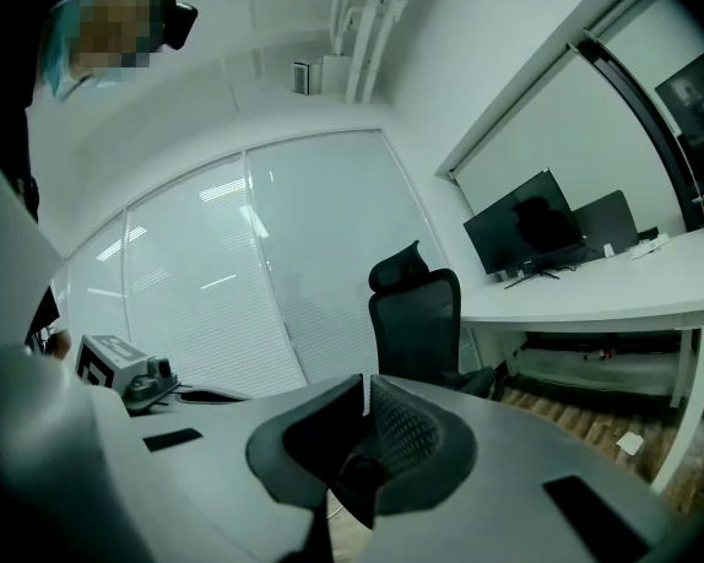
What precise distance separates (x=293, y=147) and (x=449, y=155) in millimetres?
1254

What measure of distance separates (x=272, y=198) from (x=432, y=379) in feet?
4.644

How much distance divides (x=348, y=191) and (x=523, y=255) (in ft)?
3.933

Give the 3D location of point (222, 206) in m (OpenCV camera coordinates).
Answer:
(-0.925, -0.528, 1.138)

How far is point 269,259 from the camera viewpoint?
1122 mm

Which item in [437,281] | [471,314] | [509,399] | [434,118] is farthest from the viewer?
[434,118]

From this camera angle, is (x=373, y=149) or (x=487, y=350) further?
(x=373, y=149)

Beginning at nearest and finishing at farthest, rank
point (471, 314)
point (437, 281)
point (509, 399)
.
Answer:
point (437, 281), point (471, 314), point (509, 399)

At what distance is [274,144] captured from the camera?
128.8 cm

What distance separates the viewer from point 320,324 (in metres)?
1.094

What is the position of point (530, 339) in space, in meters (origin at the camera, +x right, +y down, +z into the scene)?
(1.665, 0.547, 1.265)

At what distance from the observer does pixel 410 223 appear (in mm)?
1316

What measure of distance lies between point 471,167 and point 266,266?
1707mm

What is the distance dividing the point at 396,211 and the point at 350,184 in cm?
40.6

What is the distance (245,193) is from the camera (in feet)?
3.870

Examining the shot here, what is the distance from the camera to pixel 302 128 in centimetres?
135.0

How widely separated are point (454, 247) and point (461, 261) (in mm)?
129

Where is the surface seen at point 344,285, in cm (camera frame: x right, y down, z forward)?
(-5.0, 2.3, 115.9)

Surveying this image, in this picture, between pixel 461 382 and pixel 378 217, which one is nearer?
pixel 461 382

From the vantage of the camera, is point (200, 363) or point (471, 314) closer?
point (471, 314)

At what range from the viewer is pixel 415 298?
2.462 ft

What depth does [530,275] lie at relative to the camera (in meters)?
0.826

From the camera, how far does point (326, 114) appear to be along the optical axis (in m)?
1.417
